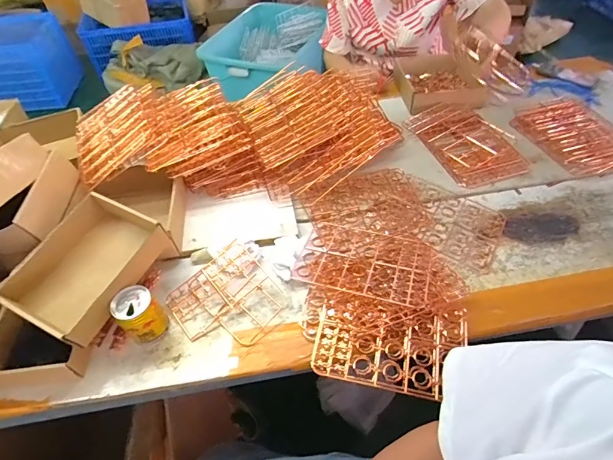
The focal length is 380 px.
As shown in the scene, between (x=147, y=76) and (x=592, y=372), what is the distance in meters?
2.178

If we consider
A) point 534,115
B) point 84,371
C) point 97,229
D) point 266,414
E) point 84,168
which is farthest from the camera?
point 266,414

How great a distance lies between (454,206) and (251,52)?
153.7 cm

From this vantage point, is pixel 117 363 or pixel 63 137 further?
pixel 63 137

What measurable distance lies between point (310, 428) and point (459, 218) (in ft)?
2.515

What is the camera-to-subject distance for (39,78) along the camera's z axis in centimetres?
201.4

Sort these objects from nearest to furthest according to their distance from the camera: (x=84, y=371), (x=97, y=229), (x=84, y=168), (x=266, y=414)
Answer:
(x=84, y=371), (x=97, y=229), (x=84, y=168), (x=266, y=414)

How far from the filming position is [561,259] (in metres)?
0.680

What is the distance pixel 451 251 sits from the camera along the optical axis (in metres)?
0.708

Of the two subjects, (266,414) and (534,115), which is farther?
(266,414)

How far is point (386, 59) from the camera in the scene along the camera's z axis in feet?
3.840

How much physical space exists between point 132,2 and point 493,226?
209.1 centimetres

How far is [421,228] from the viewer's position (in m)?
0.737

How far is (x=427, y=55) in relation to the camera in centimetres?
112.9

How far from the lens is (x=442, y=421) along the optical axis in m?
0.414

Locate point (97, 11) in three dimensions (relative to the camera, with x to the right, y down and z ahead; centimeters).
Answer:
(-107.4, -112.1, 199.2)

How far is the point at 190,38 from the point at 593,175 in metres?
2.069

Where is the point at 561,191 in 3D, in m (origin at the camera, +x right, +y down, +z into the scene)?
(0.528, -0.079, 0.780)

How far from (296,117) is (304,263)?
0.320m

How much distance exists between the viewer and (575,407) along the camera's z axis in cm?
22.6

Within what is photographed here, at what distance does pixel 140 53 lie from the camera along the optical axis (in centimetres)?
197.0

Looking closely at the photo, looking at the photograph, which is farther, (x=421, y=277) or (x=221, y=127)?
(x=221, y=127)

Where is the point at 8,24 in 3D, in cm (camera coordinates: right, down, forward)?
(-154.8, -106.6, 202.4)
